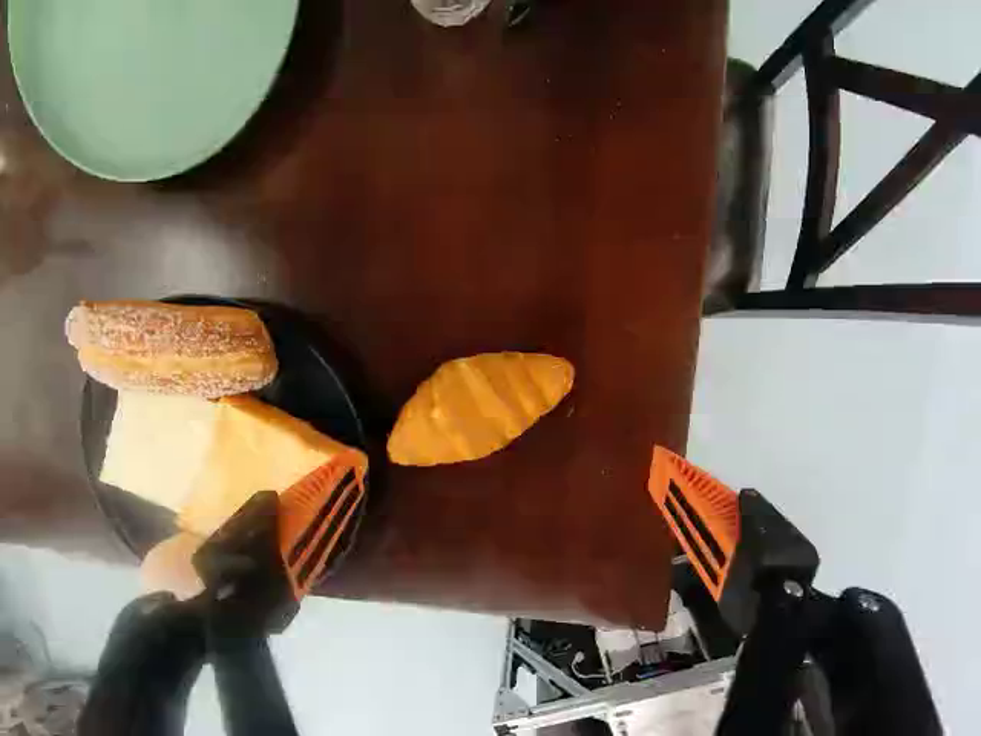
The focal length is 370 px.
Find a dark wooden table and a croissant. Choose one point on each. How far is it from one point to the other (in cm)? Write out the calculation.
Dark wooden table: at (613, 232), depth ≈ 24.5 cm
Croissant: at (482, 408), depth ≈ 23.3 cm
Difference across the image ≈ 14.6 cm
Depth difference = 24.5 - 23.3 = 1.2 cm
Straight-line distance = sqrt(difference across the image^2 + depth difference^2) = sqrt(14.6^2 + 1.2^2) = 14.6 cm
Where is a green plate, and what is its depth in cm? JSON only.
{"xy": [154, 75], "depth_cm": 25.6}
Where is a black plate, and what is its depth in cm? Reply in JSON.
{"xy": [311, 379], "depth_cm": 27.8}
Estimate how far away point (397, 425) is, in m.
0.252
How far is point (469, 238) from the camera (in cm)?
25.6
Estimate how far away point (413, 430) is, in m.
0.243
